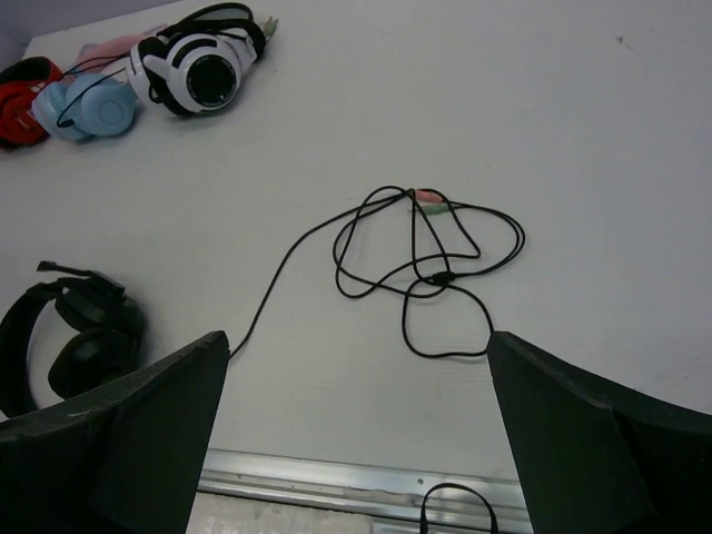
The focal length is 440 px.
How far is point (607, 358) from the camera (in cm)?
35.8
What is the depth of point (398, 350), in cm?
41.1
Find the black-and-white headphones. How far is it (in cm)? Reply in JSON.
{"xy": [186, 69], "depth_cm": 52.9}
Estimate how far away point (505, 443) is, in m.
0.357
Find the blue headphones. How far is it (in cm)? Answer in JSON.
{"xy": [97, 106], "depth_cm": 59.4}
